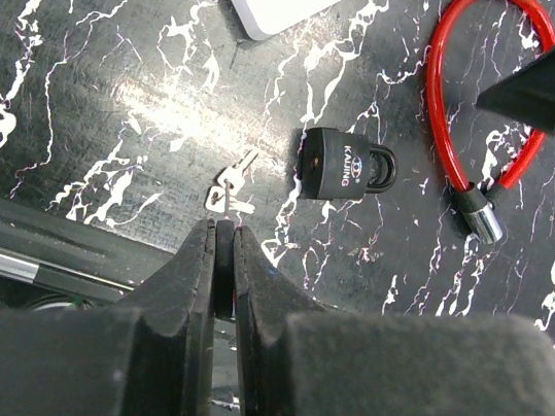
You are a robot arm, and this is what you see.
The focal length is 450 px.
If the black padlock should be pushed toward the key at [231, 179], do the fingers go on its left or right side in the camera image? Answer: right
If a vertical line swept across the image from left to right, which would it hit last: the black padlock or the key at [231, 179]? Answer: the black padlock
